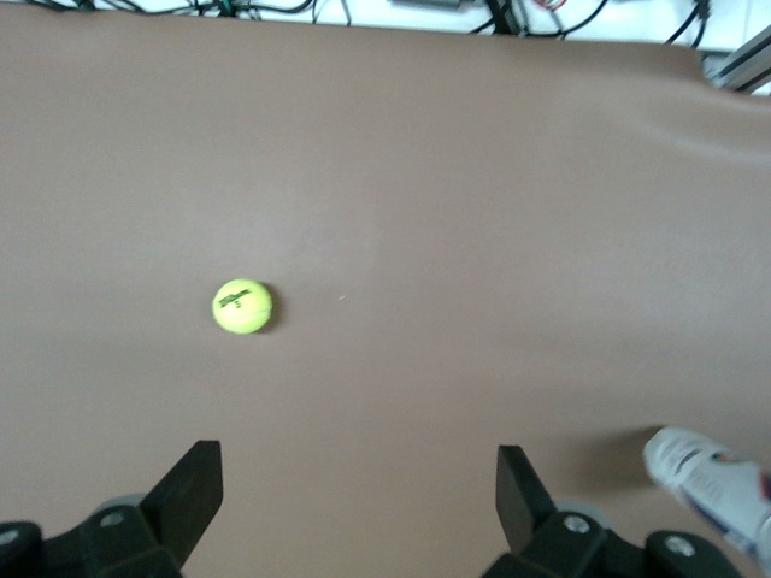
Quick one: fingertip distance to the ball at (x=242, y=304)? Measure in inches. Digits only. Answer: 17.0
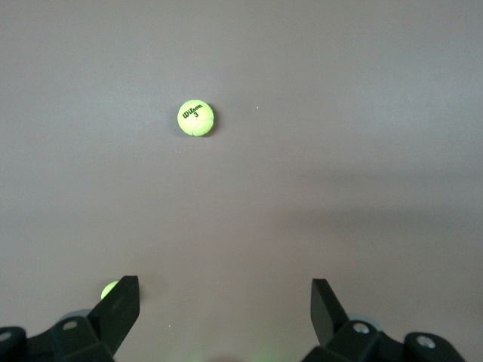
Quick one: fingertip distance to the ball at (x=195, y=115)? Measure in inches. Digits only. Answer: 16.8
